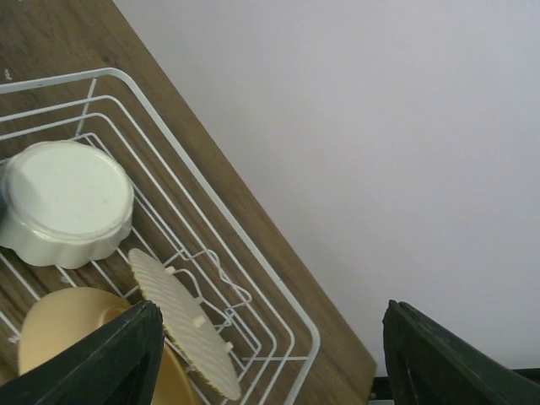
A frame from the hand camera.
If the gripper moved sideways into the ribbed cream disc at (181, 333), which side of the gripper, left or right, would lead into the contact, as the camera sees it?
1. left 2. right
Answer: 1.
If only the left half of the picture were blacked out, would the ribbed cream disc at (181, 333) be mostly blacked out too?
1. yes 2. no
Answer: 1.
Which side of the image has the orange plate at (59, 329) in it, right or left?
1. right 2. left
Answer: 2.
